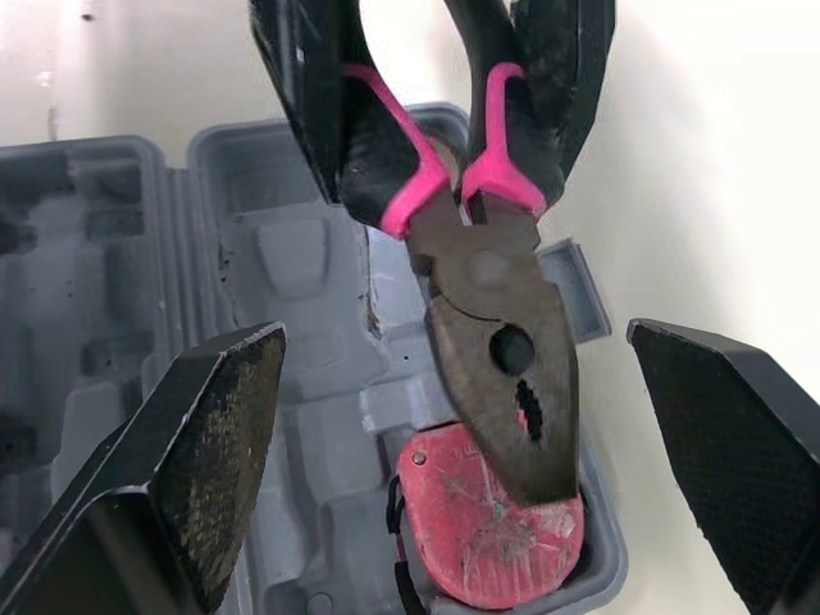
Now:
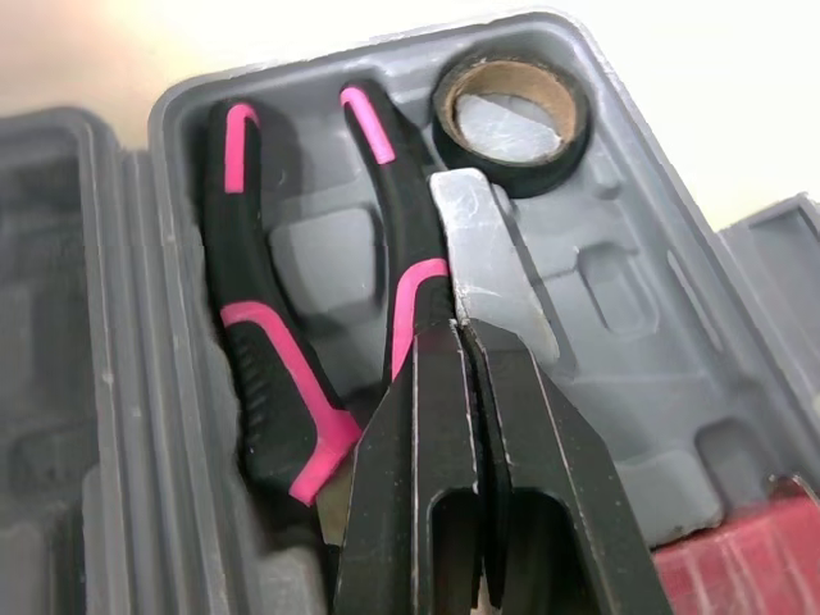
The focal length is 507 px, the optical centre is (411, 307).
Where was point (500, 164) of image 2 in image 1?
hidden
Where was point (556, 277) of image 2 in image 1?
hidden
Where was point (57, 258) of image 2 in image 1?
[117, 231]
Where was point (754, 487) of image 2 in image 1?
hidden
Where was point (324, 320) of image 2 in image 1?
[290, 286]
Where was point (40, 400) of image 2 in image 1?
[108, 318]
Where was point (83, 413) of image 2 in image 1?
[137, 328]
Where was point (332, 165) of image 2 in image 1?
[301, 190]
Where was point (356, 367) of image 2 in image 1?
[308, 315]
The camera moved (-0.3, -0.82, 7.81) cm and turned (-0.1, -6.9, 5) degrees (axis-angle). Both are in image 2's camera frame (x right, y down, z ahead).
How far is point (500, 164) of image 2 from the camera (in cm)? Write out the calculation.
Same point in image 1: hidden, so can't triangulate
Depth by eye ≈ 12.1 cm
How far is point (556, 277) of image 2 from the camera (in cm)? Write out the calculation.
Same point in image 1: hidden, so can't triangulate
Depth by eye ≈ 11.6 cm
